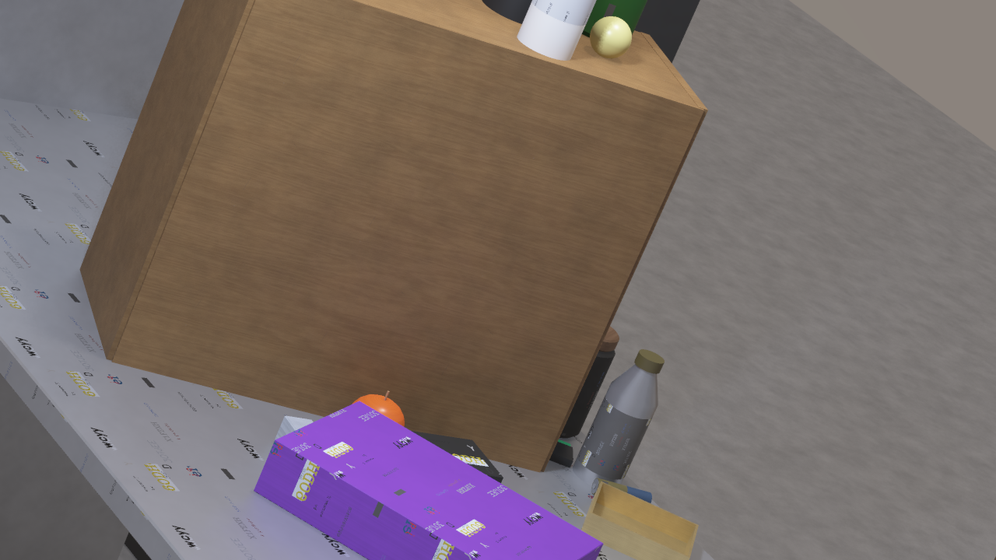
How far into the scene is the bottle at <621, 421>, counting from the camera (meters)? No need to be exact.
Approximately 3.4 m
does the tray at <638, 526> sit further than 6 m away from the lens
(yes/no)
No
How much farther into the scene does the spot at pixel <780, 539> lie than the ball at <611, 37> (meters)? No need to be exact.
Approximately 2.3 m
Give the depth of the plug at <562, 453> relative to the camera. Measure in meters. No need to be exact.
Approximately 3.5 m
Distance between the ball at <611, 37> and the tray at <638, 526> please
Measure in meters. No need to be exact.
Approximately 0.5 m
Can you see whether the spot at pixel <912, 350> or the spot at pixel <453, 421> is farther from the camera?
The spot at pixel <912, 350>
